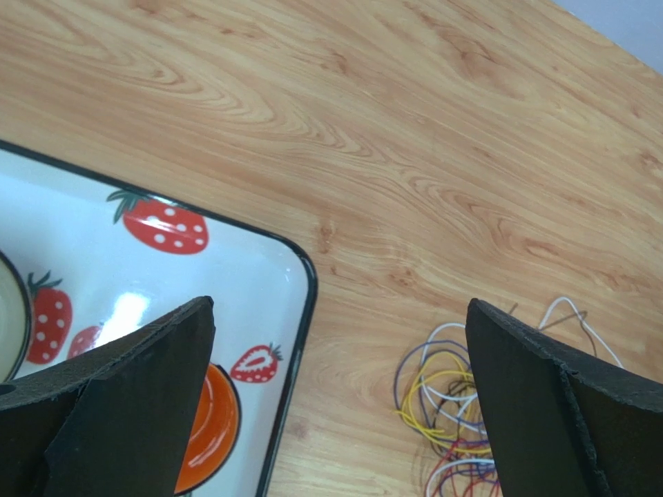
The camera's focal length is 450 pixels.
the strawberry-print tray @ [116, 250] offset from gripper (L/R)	left 0.175 metres
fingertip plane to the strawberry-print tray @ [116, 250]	0.140 metres
